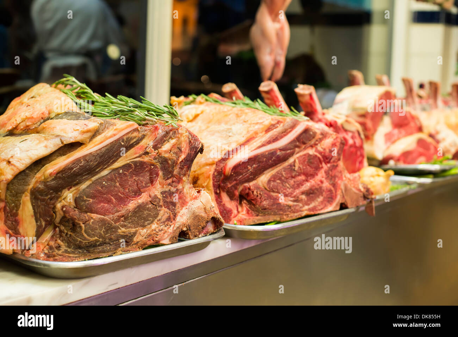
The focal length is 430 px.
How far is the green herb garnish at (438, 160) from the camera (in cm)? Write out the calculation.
Edges: (422, 163), (452, 160)
Actual span: about 24.9 cm
Apparent span = sqrt((452 - 422)^2 + (163 - 160)^2) = 30 px
Depth = focal length * actual span / apparent span = 430 * 24.9 / 30 = 356.9 cm
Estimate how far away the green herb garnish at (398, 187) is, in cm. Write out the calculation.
Edges: (389, 189), (410, 185)
Actual span: about 13.3 cm
Apparent span = sqrt((410 - 389)^2 + (189 - 185)^2) = 21 px
Depth = focal length * actual span / apparent span = 430 * 13.3 / 21 = 272.3 cm
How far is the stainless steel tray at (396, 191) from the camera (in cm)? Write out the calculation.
Edges: (375, 199), (417, 185)
Actual span: about 26.8 cm
Apparent span = sqrt((417 - 375)^2 + (199 - 185)^2) = 44 px
Depth = focal length * actual span / apparent span = 430 * 26.8 / 44 = 261.9 cm
